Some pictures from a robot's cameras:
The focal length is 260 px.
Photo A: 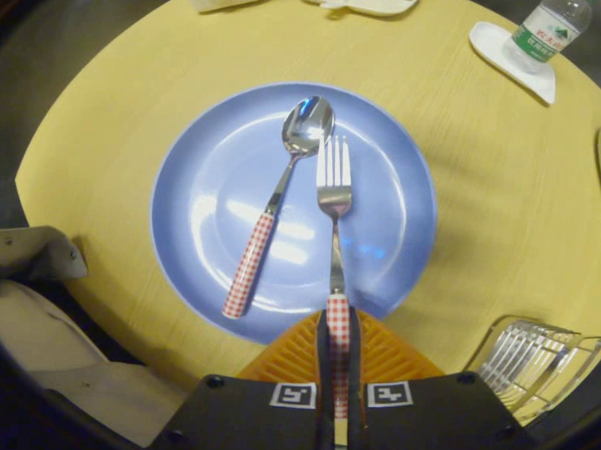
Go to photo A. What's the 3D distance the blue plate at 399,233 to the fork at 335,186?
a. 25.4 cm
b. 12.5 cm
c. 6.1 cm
c
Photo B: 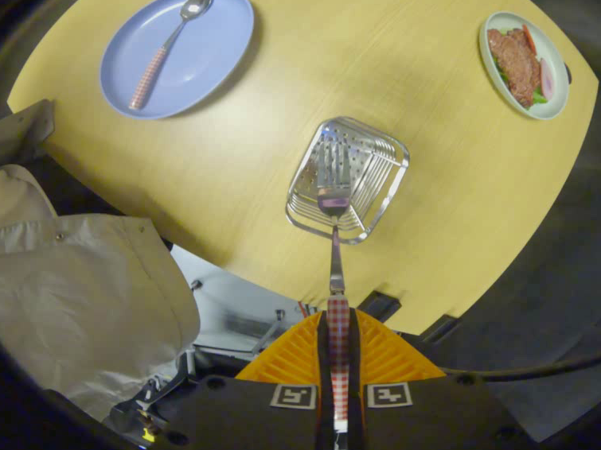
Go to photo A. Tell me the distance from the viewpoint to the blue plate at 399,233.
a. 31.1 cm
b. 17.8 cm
b
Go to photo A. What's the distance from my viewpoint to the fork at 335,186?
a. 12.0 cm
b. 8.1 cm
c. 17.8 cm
c
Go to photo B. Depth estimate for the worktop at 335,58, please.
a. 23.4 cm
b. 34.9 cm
a
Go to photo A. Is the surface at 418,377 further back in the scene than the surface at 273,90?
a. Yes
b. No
b
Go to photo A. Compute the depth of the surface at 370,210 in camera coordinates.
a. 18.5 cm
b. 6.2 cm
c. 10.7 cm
a
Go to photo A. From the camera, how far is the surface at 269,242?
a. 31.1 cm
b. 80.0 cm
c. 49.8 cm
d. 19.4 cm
d
